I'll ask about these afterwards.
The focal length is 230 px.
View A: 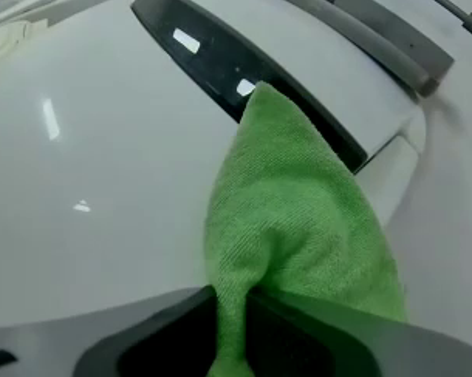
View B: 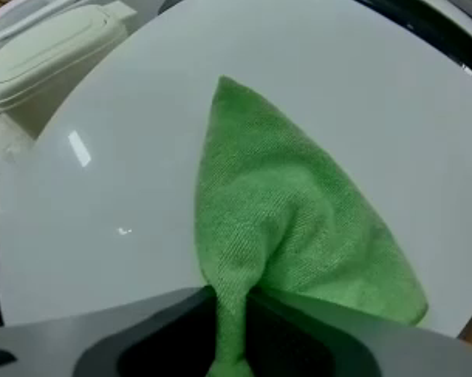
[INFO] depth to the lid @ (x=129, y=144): 15.0 cm
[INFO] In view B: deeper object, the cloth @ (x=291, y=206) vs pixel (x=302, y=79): pixel (x=302, y=79)
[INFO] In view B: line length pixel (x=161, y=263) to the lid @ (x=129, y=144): 8.3 cm
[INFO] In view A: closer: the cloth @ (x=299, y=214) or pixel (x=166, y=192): the cloth @ (x=299, y=214)
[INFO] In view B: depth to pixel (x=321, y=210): 11.1 cm
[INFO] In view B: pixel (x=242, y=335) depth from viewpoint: 9.7 cm
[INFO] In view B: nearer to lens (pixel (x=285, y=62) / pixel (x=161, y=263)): pixel (x=161, y=263)
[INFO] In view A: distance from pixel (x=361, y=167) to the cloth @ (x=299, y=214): 6.4 cm
